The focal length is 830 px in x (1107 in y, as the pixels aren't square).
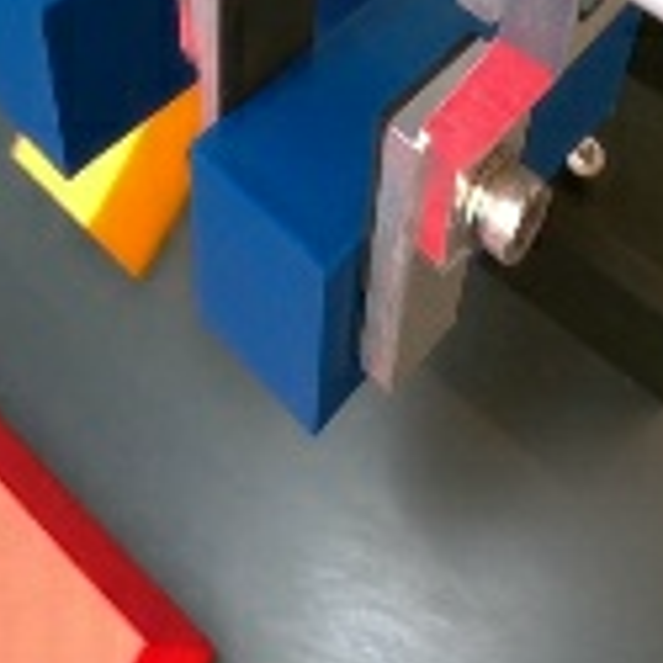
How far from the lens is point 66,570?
0.691ft

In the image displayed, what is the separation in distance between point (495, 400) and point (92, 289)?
14.2 cm

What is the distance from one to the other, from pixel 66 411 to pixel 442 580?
13.6 cm

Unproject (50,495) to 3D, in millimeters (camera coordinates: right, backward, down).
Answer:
(-87, -250, 38)

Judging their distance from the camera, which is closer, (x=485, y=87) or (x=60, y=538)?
(x=485, y=87)

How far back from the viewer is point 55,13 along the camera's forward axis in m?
0.166

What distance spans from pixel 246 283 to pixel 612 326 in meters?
0.116

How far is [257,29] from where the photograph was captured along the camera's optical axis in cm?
14.6

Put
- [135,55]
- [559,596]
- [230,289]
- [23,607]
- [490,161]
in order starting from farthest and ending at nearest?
[559,596] > [23,607] > [135,55] > [230,289] > [490,161]

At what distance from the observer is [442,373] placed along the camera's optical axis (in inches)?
10.07

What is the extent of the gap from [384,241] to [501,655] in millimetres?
135

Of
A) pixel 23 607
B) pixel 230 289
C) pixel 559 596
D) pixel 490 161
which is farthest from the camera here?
pixel 559 596

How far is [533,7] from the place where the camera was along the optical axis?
0.116 m

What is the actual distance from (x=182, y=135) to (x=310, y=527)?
10.4 cm

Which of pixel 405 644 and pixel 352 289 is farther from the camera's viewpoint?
pixel 405 644

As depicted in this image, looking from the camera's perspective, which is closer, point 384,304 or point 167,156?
point 384,304

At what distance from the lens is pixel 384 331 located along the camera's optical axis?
0.454 feet

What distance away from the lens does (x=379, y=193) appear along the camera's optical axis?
0.129m

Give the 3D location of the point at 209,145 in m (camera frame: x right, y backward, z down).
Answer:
(-0.021, -0.144, -0.024)

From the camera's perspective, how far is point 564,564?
0.235 meters

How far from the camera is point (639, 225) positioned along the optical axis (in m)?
0.245

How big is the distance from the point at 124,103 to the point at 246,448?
0.103m

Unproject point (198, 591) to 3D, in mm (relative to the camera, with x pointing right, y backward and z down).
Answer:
(-42, -257, 62)
